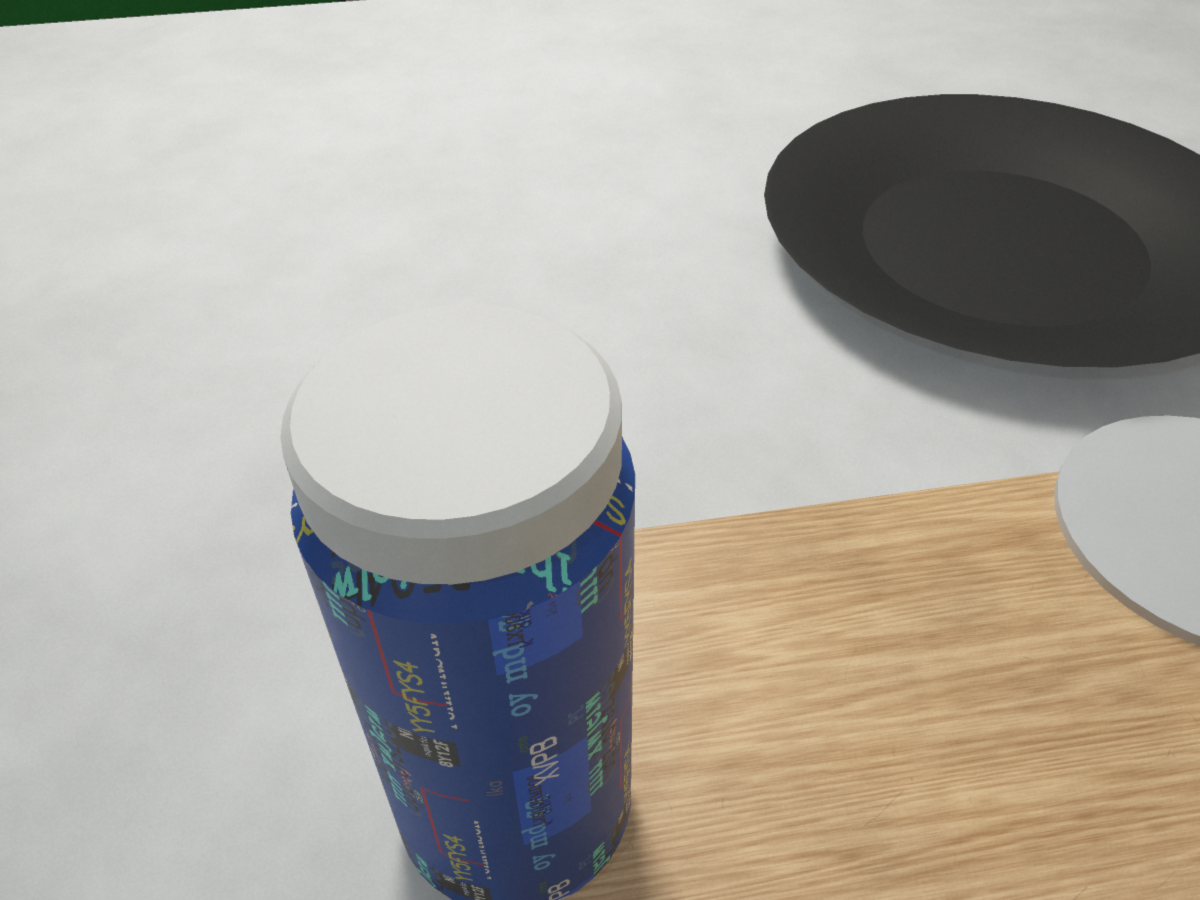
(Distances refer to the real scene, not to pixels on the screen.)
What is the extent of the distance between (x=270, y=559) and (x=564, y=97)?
340mm

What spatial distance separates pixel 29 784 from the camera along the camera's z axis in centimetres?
27.7

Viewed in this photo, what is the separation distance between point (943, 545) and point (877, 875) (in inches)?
4.55

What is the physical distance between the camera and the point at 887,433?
370 mm

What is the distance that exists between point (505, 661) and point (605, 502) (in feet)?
0.104

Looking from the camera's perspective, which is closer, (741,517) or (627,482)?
(627,482)

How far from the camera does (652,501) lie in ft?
1.141

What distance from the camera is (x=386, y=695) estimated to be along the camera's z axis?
0.182 metres

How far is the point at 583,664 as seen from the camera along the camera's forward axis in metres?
0.183

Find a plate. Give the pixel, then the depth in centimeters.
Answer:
(1000, 227), 45.7 centimeters

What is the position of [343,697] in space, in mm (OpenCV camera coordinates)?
(-75, 72, 295)

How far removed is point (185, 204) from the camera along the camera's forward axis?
49.0cm

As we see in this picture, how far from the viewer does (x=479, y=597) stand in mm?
160

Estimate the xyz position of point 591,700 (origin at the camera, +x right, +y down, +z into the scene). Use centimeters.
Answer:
(-0.2, 4.8, 19.4)

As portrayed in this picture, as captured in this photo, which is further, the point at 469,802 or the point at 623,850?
the point at 623,850

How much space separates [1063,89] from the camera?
561 mm

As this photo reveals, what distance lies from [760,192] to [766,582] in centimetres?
23.8

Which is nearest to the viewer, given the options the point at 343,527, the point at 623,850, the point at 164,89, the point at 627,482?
the point at 343,527
